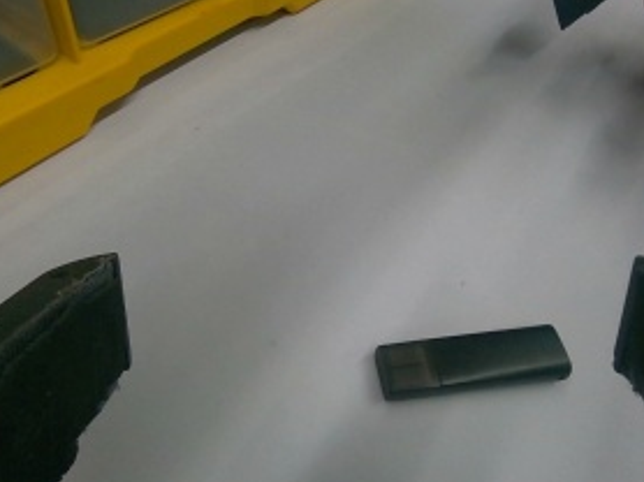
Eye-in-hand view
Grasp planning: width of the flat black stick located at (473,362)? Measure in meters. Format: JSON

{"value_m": 0.016}

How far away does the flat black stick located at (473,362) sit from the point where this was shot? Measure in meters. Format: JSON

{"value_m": 0.157}

